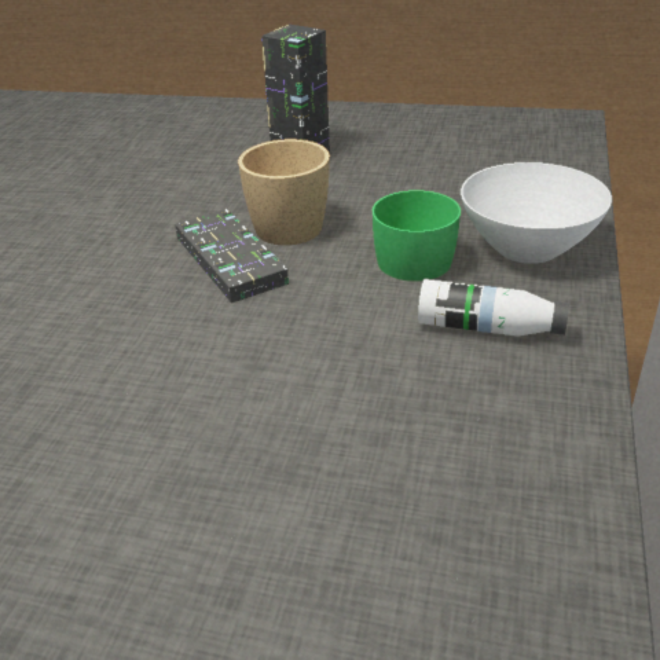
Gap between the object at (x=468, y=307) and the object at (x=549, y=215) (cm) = 7
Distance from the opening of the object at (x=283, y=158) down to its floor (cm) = 9
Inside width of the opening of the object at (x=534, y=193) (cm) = 15
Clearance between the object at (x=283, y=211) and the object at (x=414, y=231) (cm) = 7
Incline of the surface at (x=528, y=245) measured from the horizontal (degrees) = 59
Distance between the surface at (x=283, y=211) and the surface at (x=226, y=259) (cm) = 9
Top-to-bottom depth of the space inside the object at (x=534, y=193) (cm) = 6
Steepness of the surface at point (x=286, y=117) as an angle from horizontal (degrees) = 90
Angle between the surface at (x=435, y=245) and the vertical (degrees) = 3
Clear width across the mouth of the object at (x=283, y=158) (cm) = 9
